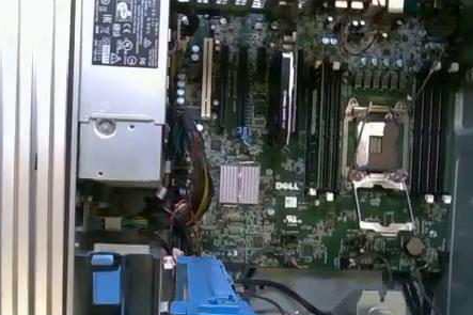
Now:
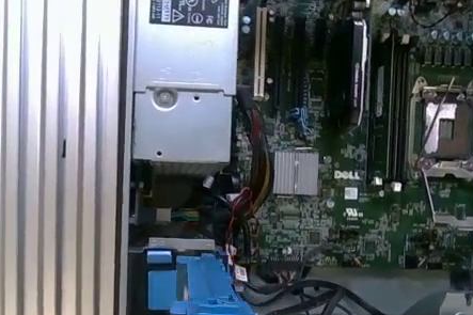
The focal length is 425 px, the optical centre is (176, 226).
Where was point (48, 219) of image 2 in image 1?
[22, 226]
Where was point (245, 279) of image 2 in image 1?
hidden
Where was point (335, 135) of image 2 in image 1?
[277, 150]
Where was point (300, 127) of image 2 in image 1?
[243, 143]
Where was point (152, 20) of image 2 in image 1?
[94, 62]
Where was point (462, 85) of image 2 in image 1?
[390, 106]
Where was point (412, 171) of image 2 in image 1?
[346, 182]
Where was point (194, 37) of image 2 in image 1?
[129, 77]
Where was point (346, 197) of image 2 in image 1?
[286, 205]
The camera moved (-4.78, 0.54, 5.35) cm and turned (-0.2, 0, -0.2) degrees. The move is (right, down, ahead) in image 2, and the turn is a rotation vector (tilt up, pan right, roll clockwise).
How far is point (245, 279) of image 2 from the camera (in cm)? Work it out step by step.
Match in image 1: hidden, so can't triangulate
Depth ≈ 38.5 cm
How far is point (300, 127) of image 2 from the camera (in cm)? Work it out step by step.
Match in image 1: (243, 143)
Lens distortion: small
Without the rotation = (243, 143) rotated by (0.2, 0, 0.2) degrees = (243, 142)
Disparity in x = 243 - 300 = -57 px
Pixels from centre = 243 - 176 = 67 px
Depth = (focal length · move right - pixels from centre · move ahead) / disparity = (425 · (-4.78) - 67 · 5.35) / (-57) = (-2031.5 - 358.45) / (-57) = -2389.95 / (-57) = 41.9 cm
